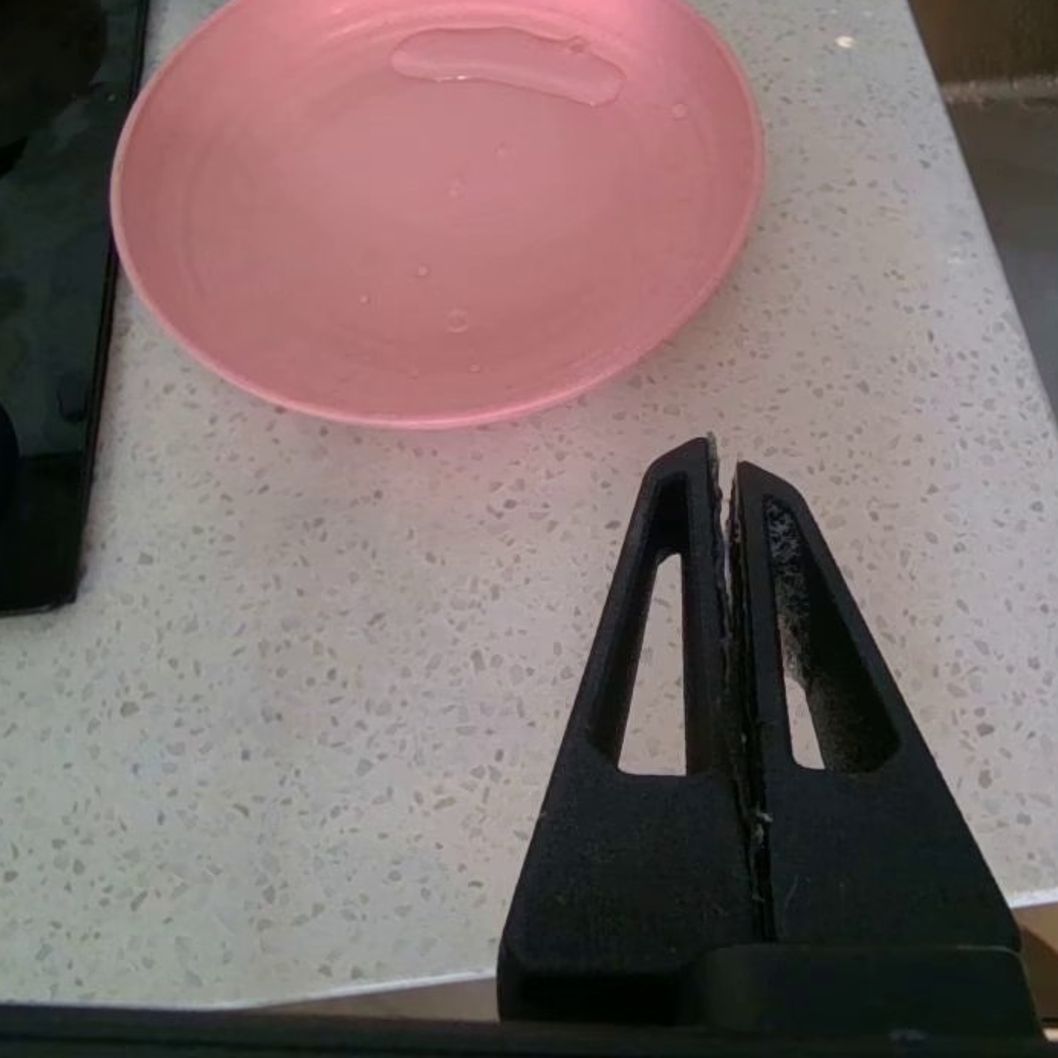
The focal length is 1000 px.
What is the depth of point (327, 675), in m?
0.267
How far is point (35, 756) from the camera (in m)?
0.259
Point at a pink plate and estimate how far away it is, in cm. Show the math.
Pixel: (431, 187)
Opposite edges: (110, 193), (760, 193)
Span in the image = 760 - 110 = 650 px
True span: about 20.4 cm
Depth = focal length * true span / span in the image = 1000 * 20.4 / 650 = 31.4 cm
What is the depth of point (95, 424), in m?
0.300
